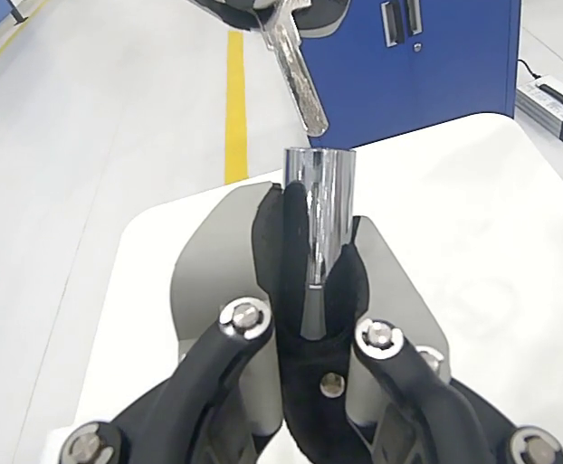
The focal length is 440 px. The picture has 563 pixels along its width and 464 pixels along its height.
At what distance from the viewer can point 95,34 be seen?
344.3 centimetres

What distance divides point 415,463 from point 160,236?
0.607m

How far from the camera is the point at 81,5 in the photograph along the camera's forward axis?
13.679 ft

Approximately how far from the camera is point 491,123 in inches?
22.72

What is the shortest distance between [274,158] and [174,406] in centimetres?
163.9

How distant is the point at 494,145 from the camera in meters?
0.549

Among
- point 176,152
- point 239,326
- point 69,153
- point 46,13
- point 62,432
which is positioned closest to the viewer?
point 239,326

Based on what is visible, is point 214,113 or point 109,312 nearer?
point 109,312

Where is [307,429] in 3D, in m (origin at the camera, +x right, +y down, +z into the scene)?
(0.007, 0.050, 0.110)

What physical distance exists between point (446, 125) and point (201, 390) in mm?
610

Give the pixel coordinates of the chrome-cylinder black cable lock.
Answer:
[320, 185]

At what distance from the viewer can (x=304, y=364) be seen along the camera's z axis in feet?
0.351

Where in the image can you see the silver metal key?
(299, 80)

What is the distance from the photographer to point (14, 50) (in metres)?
3.911

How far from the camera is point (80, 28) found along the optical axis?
3.704 metres

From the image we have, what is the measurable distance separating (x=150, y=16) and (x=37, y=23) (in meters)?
1.743

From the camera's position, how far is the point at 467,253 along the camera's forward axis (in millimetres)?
462

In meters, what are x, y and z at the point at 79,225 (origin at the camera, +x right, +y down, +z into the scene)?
(-0.819, -0.026, 1.804)

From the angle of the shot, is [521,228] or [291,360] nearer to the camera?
[291,360]
